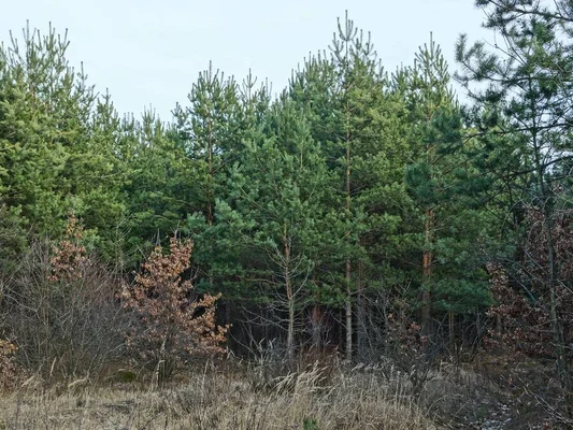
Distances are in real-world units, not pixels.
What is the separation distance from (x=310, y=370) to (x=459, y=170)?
585 centimetres

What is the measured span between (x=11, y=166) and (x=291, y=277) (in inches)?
374

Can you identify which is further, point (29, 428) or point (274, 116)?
point (274, 116)

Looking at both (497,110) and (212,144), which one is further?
(212,144)

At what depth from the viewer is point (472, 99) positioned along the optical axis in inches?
498

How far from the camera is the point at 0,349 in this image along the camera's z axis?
50.0 ft

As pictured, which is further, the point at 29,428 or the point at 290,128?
the point at 290,128

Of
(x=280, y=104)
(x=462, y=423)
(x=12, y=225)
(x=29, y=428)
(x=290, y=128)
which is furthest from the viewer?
(x=280, y=104)

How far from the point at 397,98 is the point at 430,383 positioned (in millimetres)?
15758

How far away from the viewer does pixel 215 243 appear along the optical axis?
967 inches

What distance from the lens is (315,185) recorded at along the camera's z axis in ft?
79.4

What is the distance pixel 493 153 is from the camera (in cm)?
1370

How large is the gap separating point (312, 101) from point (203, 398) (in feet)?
77.4

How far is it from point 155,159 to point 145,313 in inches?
481

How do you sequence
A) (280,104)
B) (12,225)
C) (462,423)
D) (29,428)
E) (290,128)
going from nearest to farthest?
(29,428) → (462,423) → (12,225) → (290,128) → (280,104)

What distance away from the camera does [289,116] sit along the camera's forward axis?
26643 millimetres

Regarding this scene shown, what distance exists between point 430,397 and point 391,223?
1178 cm

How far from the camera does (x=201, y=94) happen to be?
2846 centimetres

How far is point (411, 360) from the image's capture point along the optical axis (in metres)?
12.6

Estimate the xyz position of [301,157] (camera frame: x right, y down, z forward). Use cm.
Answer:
(48, -183, 2413)

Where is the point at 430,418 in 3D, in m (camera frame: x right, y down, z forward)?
(2.14, 3.03, 11.32)

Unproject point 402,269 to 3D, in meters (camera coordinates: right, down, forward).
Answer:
(4.27, 2.00, 27.95)

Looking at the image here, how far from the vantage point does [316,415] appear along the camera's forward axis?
27.6 feet
